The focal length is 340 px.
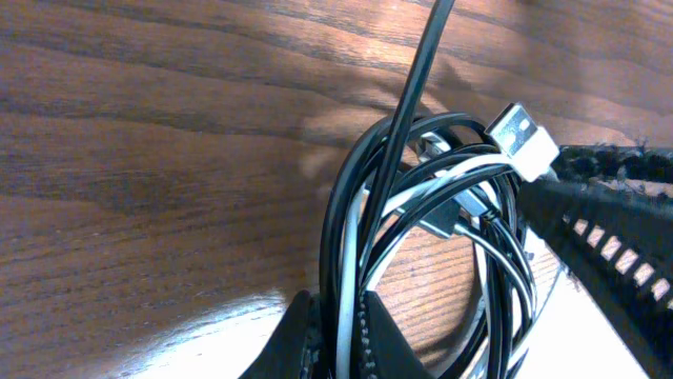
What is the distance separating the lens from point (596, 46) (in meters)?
0.182

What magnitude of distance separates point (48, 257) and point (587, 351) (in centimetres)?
26.2

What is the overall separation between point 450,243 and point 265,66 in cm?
9.7

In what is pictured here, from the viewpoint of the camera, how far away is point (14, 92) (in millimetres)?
73

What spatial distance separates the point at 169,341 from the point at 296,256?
0.136 ft

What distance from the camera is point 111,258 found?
0.277ft

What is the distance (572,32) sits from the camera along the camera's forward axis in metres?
0.170

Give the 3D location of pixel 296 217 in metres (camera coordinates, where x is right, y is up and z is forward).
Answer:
(-0.013, -0.009, 0.107)

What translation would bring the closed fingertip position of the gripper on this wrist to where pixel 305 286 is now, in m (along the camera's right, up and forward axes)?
(-0.010, 0.002, 0.015)

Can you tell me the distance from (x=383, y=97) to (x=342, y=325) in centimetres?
7.6

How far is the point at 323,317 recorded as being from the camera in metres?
0.089

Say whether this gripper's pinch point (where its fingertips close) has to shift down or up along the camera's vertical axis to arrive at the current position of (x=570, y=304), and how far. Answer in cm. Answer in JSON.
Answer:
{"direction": "down", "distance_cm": 2.9}

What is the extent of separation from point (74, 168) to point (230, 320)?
0.186 ft

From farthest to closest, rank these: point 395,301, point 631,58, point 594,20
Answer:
point 631,58 → point 594,20 → point 395,301

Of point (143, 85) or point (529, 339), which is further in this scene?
point (529, 339)

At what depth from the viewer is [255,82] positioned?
9.8cm

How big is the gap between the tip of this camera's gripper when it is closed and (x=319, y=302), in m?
0.008

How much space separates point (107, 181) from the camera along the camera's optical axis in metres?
0.083

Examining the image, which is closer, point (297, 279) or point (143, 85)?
point (143, 85)

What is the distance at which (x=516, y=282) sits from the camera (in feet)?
0.454

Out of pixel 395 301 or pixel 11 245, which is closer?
pixel 11 245

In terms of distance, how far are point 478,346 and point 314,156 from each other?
105 millimetres

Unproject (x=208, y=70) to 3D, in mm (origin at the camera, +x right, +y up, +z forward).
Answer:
(-35, 32, 91)

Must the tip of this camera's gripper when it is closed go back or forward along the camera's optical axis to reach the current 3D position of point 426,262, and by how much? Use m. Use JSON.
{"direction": "forward", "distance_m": 0.040}

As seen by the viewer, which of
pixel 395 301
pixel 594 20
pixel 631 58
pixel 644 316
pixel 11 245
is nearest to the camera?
pixel 11 245

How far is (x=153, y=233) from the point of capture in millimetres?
88

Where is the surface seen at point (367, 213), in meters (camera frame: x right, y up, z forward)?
(0.008, -0.006, 0.091)
